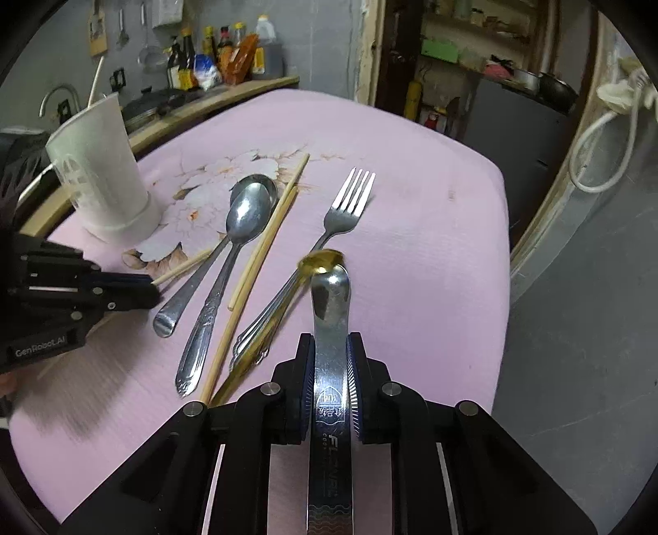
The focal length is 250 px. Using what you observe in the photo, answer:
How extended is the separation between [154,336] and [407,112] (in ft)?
5.863

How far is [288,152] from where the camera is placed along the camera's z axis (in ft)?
0.869

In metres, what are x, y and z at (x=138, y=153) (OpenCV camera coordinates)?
(-0.375, -0.243, 0.358)

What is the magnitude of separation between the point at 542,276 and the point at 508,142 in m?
0.576

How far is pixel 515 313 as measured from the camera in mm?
831

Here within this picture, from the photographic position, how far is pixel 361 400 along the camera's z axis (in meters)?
0.076

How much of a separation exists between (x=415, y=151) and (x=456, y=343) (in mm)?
250

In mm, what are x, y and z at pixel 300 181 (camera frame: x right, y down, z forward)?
(-25, -90, 231)

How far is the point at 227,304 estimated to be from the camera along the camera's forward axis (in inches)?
5.99

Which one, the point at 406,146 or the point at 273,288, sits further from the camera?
the point at 406,146

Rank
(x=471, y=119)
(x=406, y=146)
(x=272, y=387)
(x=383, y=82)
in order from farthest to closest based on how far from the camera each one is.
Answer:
(x=471, y=119) > (x=383, y=82) > (x=406, y=146) > (x=272, y=387)

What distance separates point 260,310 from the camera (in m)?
0.149

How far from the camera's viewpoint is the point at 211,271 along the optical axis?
16.9cm

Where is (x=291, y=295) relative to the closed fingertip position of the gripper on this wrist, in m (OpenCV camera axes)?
(-0.022, -0.024, 0.026)

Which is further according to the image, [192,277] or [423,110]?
[423,110]

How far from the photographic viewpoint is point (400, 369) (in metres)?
0.124

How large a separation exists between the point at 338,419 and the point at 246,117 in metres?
0.426

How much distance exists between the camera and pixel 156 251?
0.568 ft

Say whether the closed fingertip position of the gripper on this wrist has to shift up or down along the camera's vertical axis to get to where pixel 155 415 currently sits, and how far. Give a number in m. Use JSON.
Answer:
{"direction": "down", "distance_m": 0.043}

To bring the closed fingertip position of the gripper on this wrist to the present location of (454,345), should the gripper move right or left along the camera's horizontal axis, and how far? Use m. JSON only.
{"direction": "right", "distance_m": 0.074}

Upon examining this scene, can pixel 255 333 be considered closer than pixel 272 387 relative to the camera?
No

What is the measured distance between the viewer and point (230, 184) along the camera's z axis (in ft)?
0.746

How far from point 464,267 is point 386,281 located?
0.064 metres

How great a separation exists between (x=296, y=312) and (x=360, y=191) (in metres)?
0.131

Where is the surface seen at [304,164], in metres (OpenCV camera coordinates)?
(-0.024, -0.116, 0.249)

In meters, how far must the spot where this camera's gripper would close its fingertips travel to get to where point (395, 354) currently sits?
0.037

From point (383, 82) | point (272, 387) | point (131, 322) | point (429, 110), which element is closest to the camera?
point (272, 387)
